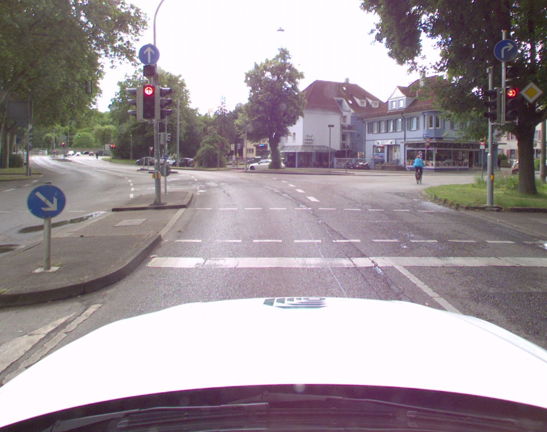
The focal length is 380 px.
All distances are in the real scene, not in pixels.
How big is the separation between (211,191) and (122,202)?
3954mm

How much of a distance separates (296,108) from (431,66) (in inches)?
739

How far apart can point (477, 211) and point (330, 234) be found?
5283mm

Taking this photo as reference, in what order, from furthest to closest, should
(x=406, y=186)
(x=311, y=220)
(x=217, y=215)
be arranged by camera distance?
(x=406, y=186), (x=217, y=215), (x=311, y=220)

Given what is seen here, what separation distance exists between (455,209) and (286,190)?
23.7ft

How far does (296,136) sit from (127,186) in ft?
135

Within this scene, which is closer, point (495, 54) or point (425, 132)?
point (495, 54)

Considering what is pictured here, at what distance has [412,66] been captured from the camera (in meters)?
16.2

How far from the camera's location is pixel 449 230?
779 centimetres

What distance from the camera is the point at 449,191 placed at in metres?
16.3

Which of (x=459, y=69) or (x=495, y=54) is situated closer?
(x=495, y=54)

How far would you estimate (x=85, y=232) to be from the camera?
7.88 metres

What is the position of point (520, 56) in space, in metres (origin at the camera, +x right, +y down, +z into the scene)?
(8.26, -5.20, 11.68)

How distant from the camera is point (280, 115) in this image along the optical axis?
36371mm

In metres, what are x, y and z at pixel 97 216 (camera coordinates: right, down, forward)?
(-4.48, -0.02, 10.08)

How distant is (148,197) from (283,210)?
5274 mm

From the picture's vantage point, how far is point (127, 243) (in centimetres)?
616

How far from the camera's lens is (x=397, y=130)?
4744 cm

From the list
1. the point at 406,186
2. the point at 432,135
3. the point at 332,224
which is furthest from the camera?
the point at 432,135

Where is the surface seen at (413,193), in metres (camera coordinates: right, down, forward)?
(6.10, -0.99, 16.36)

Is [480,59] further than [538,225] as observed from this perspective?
Yes

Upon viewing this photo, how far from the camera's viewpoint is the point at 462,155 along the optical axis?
4370 centimetres

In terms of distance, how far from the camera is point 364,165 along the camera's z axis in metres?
48.5
